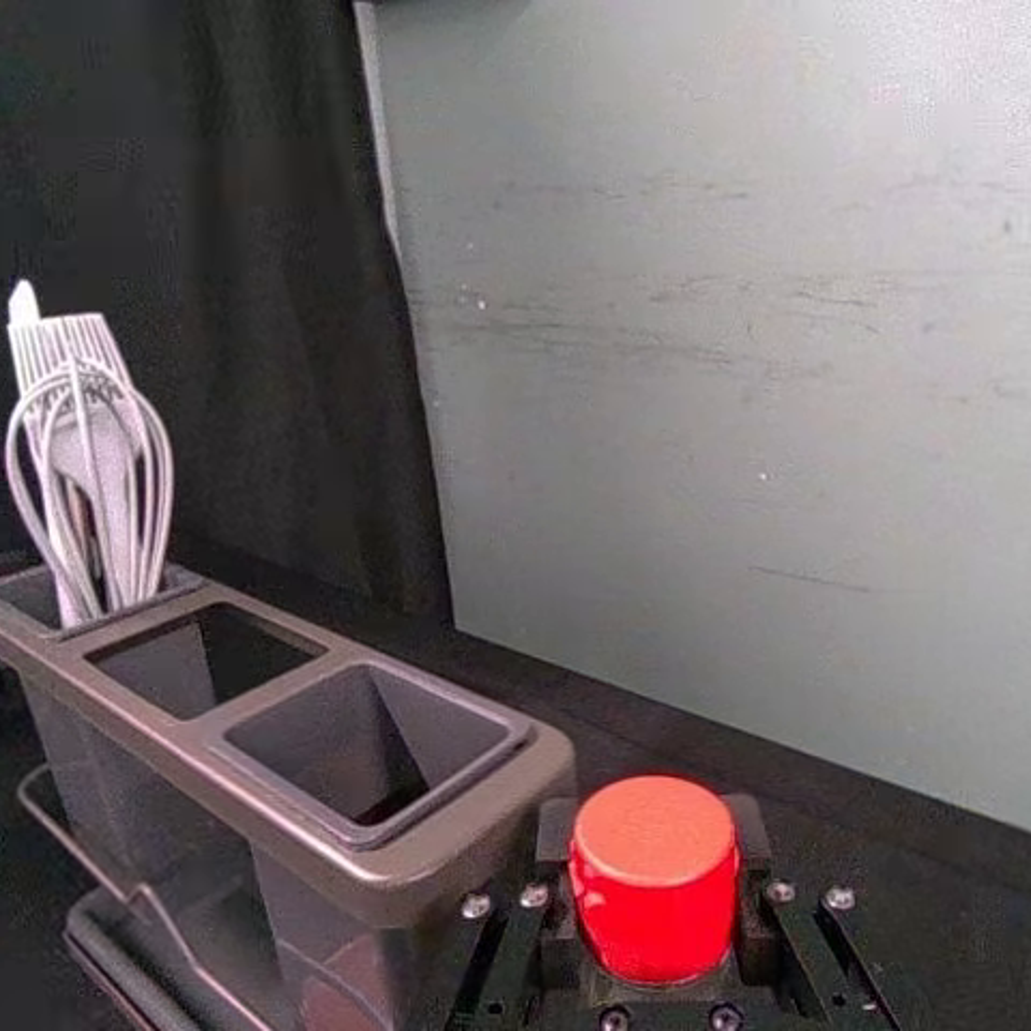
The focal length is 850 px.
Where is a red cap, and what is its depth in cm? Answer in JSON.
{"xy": [654, 877], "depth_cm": 12.5}
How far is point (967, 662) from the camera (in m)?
0.69
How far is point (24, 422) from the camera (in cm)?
26.8
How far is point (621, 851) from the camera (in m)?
0.13
